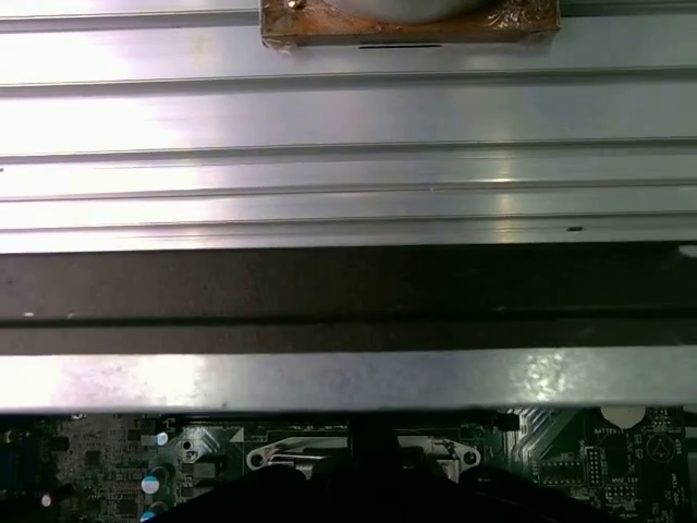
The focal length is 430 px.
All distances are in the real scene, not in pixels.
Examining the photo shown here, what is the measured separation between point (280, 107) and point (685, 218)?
0.743 ft

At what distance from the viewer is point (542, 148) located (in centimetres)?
23.4

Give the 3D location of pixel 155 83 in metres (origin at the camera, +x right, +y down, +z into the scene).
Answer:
(-0.104, -0.099, 0.233)

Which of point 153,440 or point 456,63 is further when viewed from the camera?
point 456,63

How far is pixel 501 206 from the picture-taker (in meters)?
0.232

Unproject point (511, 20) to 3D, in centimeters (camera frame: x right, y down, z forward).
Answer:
(8.7, -13.0, 22.7)

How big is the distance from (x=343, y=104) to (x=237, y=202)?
0.078 metres

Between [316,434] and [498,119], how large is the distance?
18.6 cm

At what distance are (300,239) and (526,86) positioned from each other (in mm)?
148

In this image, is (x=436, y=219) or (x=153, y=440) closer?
(x=153, y=440)

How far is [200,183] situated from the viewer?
0.764 ft

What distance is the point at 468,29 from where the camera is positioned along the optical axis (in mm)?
227

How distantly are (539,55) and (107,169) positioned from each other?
0.800 ft

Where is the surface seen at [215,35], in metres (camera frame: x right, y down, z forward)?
(-0.072, -0.126, 0.235)

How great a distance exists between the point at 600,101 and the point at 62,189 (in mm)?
297

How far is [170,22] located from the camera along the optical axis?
0.235 meters

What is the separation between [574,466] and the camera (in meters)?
0.189

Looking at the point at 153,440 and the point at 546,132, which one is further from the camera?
the point at 546,132

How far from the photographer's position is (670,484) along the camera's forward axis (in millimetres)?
187

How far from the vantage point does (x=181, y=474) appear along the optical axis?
0.191 metres

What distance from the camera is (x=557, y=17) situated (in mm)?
227
